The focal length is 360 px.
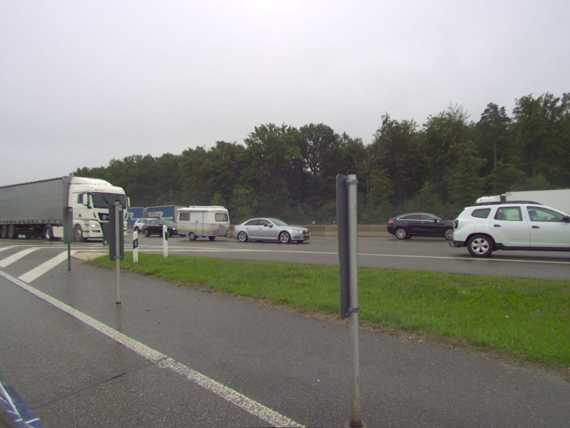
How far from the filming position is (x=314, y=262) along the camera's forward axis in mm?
9418

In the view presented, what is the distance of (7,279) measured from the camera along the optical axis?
906cm

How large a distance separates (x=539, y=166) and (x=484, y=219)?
7609 cm

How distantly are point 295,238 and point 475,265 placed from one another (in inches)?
409

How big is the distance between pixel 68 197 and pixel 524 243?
23536 millimetres

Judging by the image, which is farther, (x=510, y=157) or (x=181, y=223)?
(x=510, y=157)

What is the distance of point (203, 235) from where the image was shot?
22.1m

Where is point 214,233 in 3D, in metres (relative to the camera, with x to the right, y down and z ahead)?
(-4.41, 1.18, 22.20)

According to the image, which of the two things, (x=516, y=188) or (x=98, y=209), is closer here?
(x=98, y=209)

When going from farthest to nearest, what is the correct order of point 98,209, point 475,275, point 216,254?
point 98,209 > point 216,254 > point 475,275

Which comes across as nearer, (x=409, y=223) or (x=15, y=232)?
(x=409, y=223)

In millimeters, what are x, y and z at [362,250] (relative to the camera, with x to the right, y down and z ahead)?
(3044, 1398, 13872)

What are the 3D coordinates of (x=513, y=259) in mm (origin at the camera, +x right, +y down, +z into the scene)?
(6150, 1201, 9568)

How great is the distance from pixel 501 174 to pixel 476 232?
65756 mm

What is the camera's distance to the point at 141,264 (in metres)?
10.3

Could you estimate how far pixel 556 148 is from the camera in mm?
70842

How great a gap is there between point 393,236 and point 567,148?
73713 mm

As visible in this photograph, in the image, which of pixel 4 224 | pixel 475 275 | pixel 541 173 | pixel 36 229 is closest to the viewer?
pixel 475 275

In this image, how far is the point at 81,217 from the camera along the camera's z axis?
849 inches

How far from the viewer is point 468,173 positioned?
6402 centimetres

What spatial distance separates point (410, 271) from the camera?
7.35m

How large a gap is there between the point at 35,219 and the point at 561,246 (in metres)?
28.4

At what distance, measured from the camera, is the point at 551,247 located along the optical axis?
9457mm
